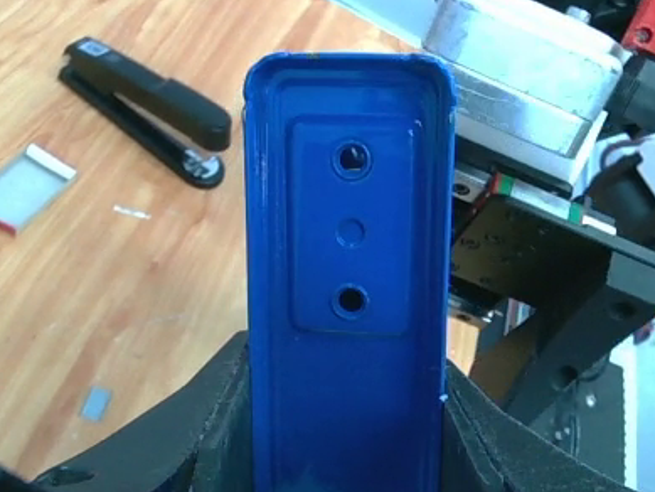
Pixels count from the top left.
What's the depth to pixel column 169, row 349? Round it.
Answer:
Somewhere near 18 in.
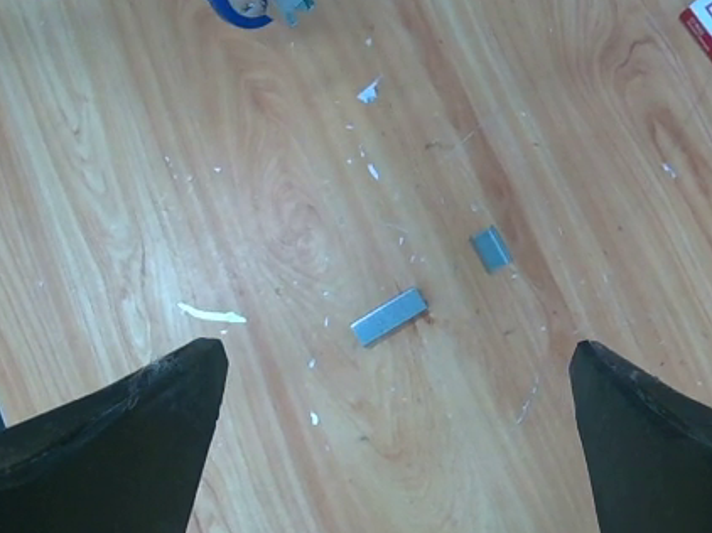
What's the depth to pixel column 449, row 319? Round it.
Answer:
Somewhere near 13 in.
